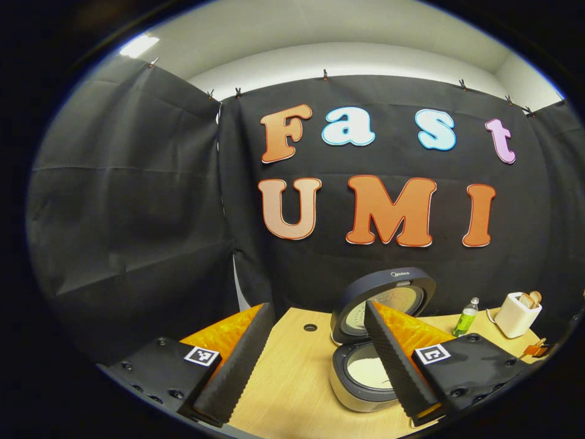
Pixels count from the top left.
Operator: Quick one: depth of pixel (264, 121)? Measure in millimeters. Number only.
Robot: 936
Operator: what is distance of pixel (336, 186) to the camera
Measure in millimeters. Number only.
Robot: 816
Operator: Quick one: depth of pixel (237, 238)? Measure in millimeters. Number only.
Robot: 1087
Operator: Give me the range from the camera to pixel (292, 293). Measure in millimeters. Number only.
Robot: 1027
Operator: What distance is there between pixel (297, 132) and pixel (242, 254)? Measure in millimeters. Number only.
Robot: 815
